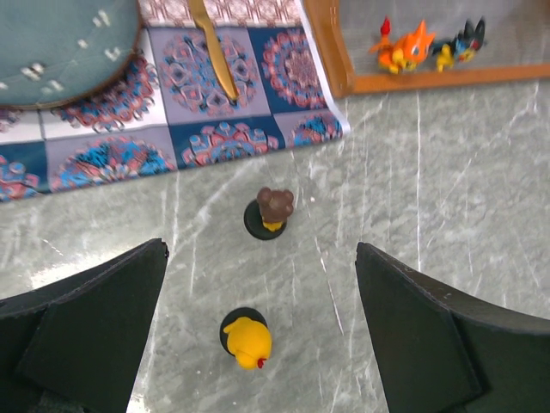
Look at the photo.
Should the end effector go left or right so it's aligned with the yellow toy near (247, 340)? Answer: left
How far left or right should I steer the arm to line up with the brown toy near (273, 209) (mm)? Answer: right by 4
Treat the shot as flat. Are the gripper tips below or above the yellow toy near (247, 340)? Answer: above
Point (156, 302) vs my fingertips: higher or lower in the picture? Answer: lower
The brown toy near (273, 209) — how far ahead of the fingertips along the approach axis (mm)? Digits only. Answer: 115
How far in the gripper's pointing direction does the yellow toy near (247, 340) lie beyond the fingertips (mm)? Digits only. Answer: 10
